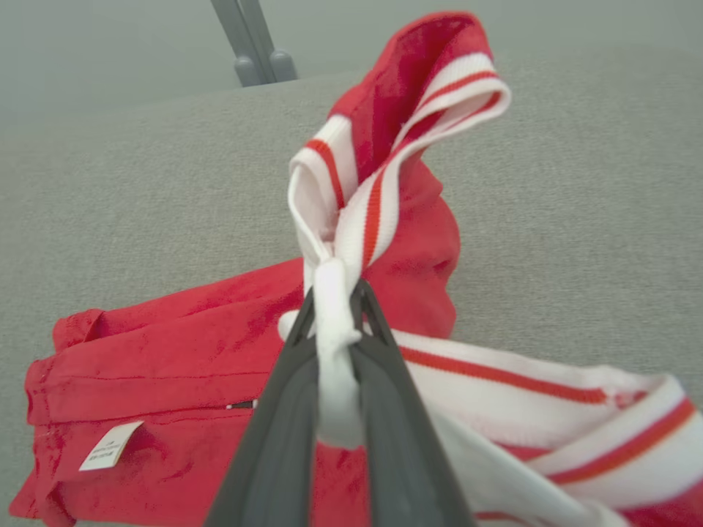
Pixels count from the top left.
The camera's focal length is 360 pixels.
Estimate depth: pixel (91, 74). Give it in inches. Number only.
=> 26.4
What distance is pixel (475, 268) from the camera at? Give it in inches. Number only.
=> 10.0
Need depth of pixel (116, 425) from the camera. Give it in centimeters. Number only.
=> 21.5
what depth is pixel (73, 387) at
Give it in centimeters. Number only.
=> 22.1
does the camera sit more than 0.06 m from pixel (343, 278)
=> Yes.
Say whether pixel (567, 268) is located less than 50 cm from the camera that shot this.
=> Yes.
